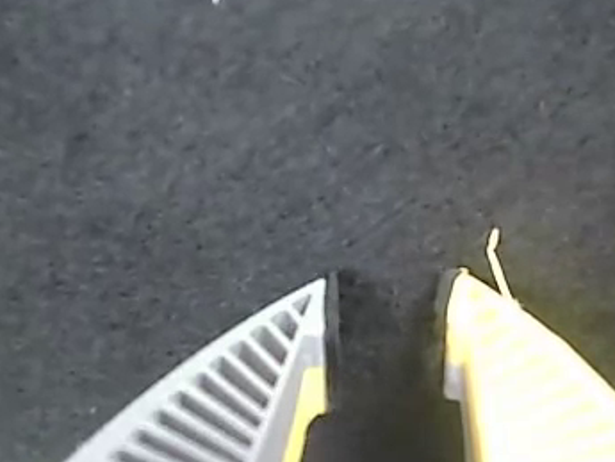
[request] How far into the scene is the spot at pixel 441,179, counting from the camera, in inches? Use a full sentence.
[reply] The z-distance from the camera to the spot at pixel 441,179 is 5.5 in.
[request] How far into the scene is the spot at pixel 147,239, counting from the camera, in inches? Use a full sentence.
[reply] The z-distance from the camera to the spot at pixel 147,239 is 6.0 in.
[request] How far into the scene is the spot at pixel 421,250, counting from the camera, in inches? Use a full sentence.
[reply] The z-distance from the camera to the spot at pixel 421,250 is 5.6 in.
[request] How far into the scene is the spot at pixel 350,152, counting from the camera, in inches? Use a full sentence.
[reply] The z-distance from the camera to the spot at pixel 350,152 is 5.6 in.
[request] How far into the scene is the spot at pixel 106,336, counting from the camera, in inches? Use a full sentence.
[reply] The z-distance from the camera to the spot at pixel 106,336 is 6.2 in.
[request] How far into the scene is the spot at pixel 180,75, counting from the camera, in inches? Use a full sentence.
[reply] The z-distance from the camera to the spot at pixel 180,75 is 5.7 in.
